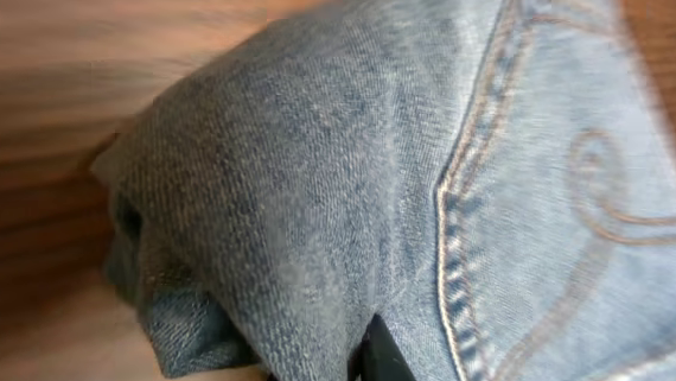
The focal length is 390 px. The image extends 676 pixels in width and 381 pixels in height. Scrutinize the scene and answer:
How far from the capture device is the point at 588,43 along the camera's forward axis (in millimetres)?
215

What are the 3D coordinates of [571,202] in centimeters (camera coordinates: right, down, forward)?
(12.9, 0.7, 20.9)

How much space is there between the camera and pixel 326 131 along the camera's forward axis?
0.383 feet

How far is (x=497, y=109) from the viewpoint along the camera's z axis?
0.173m

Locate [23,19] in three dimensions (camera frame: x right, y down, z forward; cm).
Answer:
(-7.9, -4.3, 9.8)

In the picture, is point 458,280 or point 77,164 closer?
point 77,164

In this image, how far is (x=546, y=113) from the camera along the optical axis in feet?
0.635

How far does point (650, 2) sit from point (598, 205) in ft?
0.468

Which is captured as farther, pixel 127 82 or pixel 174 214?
pixel 127 82

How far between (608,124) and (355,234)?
202 mm

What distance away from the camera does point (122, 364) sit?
0.114m

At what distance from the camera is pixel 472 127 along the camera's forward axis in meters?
0.164

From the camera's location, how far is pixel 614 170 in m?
0.237

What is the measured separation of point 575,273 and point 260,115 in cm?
20.1

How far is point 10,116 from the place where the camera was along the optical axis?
9.8cm

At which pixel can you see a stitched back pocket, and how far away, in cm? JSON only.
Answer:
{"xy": [580, 195], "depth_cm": 21.6}

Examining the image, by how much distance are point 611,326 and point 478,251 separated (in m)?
0.146

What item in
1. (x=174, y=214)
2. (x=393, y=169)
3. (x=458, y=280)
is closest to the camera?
(x=174, y=214)
